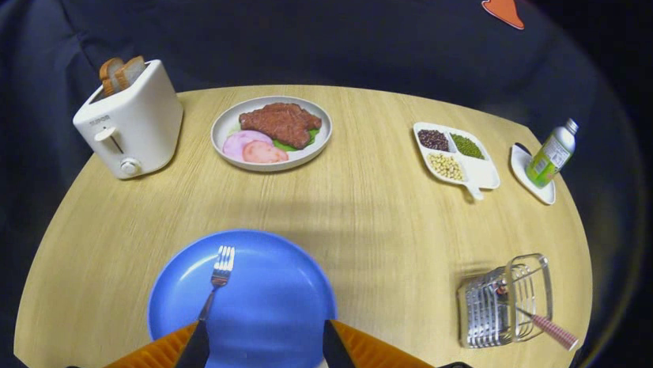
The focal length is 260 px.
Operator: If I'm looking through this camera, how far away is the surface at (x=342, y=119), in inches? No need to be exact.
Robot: 19 inches
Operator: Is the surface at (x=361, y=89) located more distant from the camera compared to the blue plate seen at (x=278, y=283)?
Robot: Yes
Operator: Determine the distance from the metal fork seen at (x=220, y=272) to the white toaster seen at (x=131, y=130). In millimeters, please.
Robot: 263 millimeters
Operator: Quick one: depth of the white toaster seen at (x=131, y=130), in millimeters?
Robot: 286 millimeters
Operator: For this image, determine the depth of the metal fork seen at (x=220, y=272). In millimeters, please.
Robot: 254 millimeters
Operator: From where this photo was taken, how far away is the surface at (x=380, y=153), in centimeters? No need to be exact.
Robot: 43 centimeters
